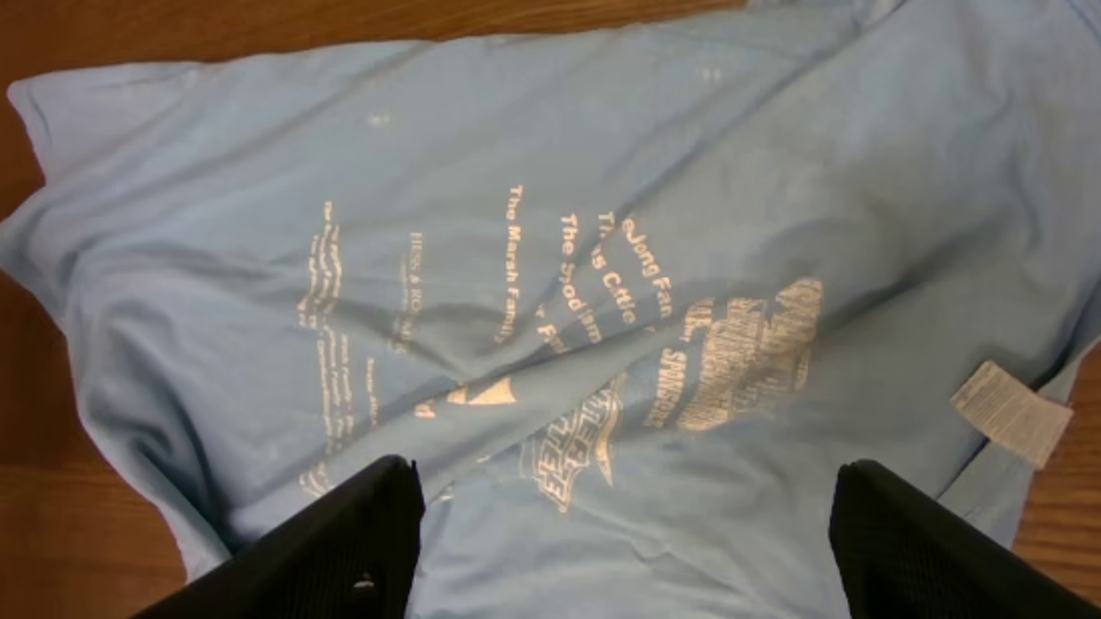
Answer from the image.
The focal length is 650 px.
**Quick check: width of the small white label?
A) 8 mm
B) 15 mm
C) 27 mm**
C

